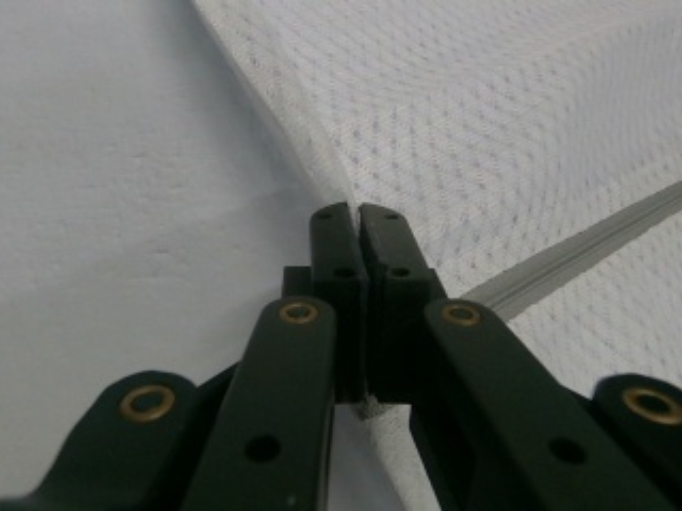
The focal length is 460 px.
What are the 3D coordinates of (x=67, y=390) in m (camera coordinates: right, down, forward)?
(-0.058, 0.028, 0.094)

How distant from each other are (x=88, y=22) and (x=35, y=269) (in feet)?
0.231

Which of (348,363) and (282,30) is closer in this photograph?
(348,363)

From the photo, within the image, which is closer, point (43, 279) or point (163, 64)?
point (43, 279)

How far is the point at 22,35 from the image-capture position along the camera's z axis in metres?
0.114

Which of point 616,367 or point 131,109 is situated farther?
point 616,367

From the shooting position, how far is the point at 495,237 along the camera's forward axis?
0.160 m

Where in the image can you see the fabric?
[531,118]

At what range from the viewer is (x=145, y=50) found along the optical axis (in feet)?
0.411

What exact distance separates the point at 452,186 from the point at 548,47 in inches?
3.31

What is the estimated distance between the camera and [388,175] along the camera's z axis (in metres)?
0.149

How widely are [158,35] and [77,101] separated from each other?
0.031 m

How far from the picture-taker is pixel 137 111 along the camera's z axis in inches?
4.68

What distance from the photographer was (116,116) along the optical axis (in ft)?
0.382

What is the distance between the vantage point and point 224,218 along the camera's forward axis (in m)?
0.121

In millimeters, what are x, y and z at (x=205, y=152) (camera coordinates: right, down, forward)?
(-37, -28, 124)

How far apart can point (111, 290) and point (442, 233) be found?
0.098 m

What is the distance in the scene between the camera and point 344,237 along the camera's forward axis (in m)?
0.100

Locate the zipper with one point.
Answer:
(638, 207)
